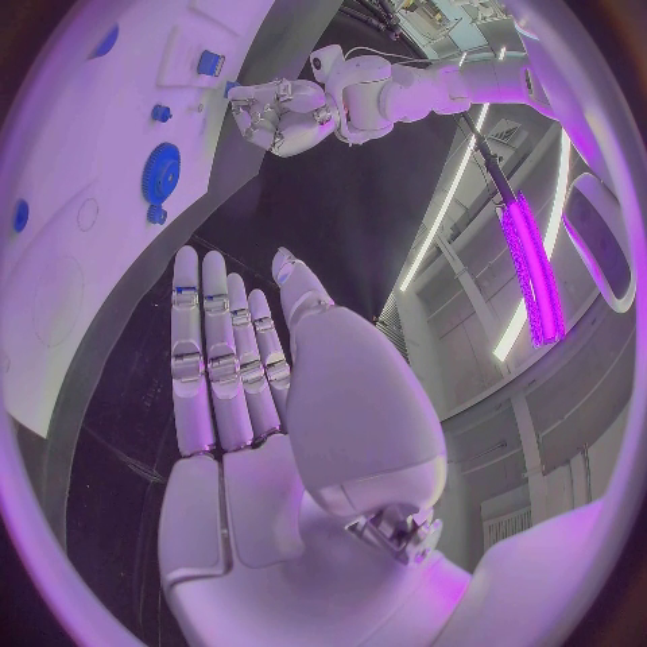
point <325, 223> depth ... 0.94 m.
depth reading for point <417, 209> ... 1.07 m.
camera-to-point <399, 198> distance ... 1.01 m.
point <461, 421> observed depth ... 1.35 m.
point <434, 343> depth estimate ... 2.30 m.
